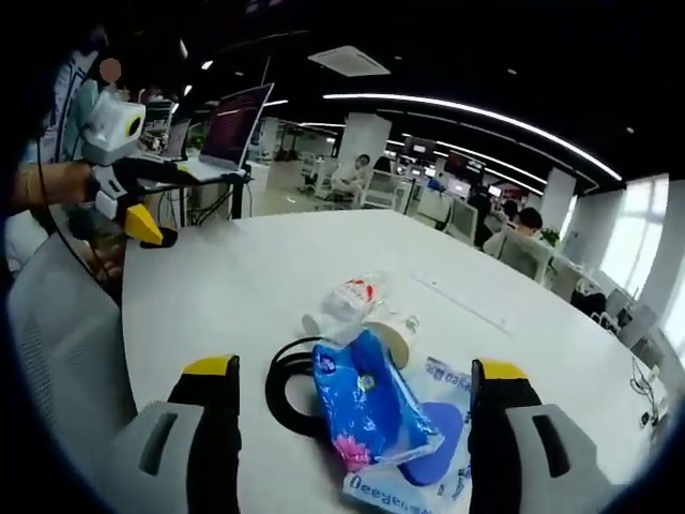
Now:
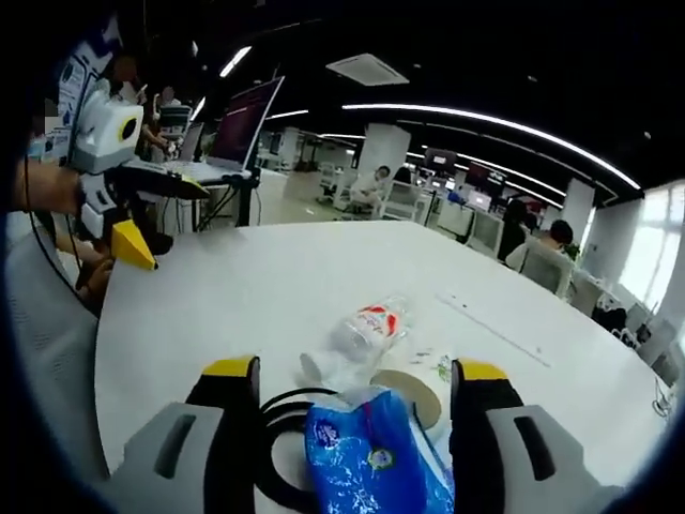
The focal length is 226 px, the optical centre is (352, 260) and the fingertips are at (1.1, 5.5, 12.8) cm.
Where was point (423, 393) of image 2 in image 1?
[395, 339]
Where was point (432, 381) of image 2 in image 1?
[402, 330]
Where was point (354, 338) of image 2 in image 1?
[341, 304]
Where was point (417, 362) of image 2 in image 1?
[391, 318]
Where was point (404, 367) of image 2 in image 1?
[380, 320]
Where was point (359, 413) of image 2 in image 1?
[348, 350]
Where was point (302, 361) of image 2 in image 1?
[303, 321]
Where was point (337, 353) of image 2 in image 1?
[328, 315]
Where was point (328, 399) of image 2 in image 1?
[325, 343]
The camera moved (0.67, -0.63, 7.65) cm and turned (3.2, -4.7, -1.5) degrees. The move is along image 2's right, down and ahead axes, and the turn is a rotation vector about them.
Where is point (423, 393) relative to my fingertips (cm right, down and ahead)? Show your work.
Same point in image 1: (395, 339)
Lens distortion: too large to triangulate
Estimated depth ~ 15.7 cm
Right of the camera ~ 5.9 cm
Down from the camera ~ 11.0 cm
From the fingertips = (right, down, depth) - fingertips = (5.9, 11.0, 15.7) - (1.1, 5.5, 12.8) = (4.8, 5.5, 2.9) cm
Between the fingers? no
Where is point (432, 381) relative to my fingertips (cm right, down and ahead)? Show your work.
Same point in image 1: (402, 330)
Lens distortion: too large to triangulate
Estimated depth ~ 16.1 cm
Right of the camera ~ 6.7 cm
Down from the camera ~ 10.1 cm
From the fingertips = (right, down, depth) - fingertips = (6.7, 10.1, 16.1) - (1.1, 5.5, 12.8) = (5.6, 4.6, 3.3) cm
Between the fingers? no
